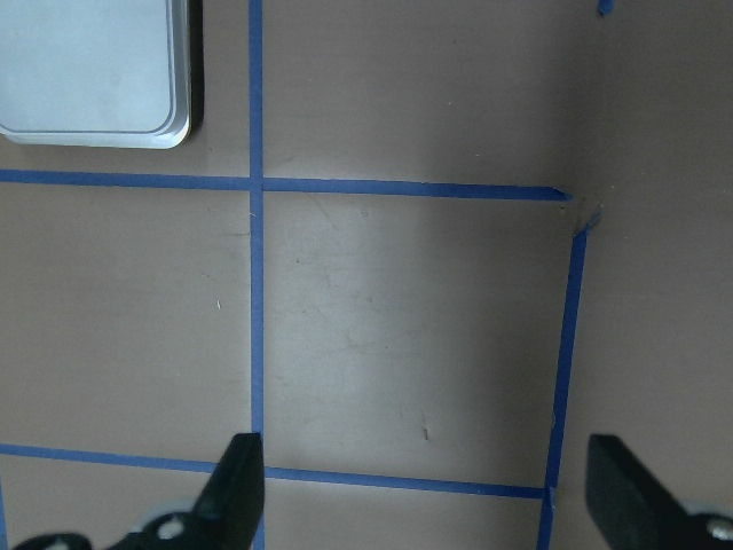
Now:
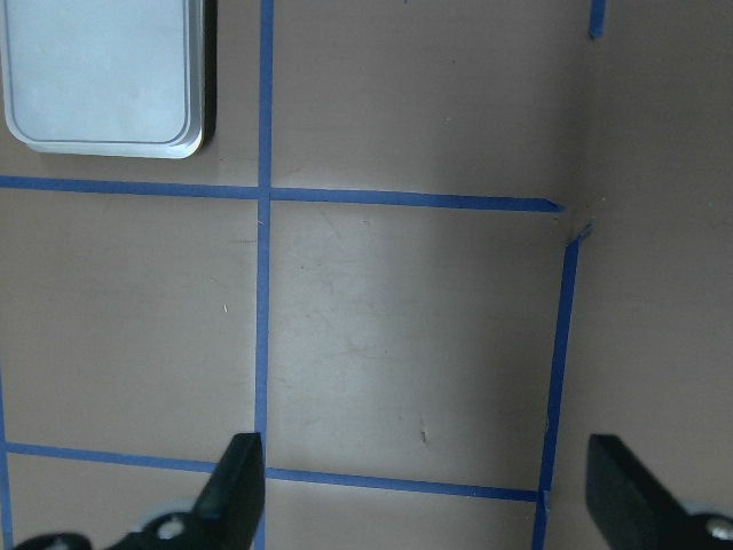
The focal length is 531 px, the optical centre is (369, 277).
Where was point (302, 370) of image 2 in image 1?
[300, 367]
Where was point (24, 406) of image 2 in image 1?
[14, 406]
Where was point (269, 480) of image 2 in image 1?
[268, 479]
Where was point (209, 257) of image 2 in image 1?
[200, 251]
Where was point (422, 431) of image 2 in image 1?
[424, 428]
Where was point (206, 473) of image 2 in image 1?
[205, 473]
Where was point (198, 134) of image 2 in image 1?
[185, 123]
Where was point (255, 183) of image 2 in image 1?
[247, 174]
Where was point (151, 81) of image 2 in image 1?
[134, 67]
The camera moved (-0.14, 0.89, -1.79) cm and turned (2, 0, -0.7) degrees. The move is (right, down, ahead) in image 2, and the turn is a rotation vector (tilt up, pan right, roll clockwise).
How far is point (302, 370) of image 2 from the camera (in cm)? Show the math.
Same point in image 1: (300, 367)
Lens distortion: small
Without the rotation = (300, 367) rotated by (-2, 0, 0.7) degrees = (298, 385)
Parallax in y = 385 − 370 = 15 px
Pixels from centre = 385 − 277 = 108 px
Depth = (focal length × move down − pixels from centre × move ahead) / parallax = (531 × 0.89 − 108 × (-1.79)) / 15 = (472.59 − (-193.32)) / 15 = 665.91 / 15 = 44.4 cm
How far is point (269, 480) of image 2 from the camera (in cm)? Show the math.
Same point in image 1: (268, 479)
Lens distortion: small
Without the rotation = (268, 479) rotated by (-2, 0, 0.7) degrees = (264, 499)
Parallax in y = 499 − 480 = 19 px
Pixels from centre = 499 − 277 = 222 px
Depth = (focal length × move down − pixels from centre × move ahead) / parallax = (531 × 0.89 − 222 × (-1.79)) / 19 = (472.59 − (-397.38)) / 19 = 869.97 / 19 = 45.8 cm
